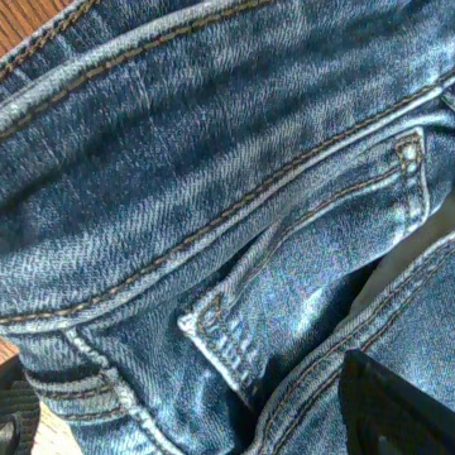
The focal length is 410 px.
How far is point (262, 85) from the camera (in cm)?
8.0
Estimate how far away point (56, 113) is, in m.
0.060
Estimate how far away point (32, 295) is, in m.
0.065
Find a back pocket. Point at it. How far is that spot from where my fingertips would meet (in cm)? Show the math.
Where the fingertips would meet: at (193, 374), depth ≈ 9.5 cm
Back pocket: at (268, 314), depth ≈ 10.7 cm
Forward = object depth − fingertip depth = 10.7 − 9.5 = 1.2 cm
Right of the fingertips ≈ 2.0 cm
Down from the fingertips ≈ -1.2 cm
Total distance = √(forward² + right² + down²) = √(1.2² + 2.0² + (-1.2)²) = 2.6 cm
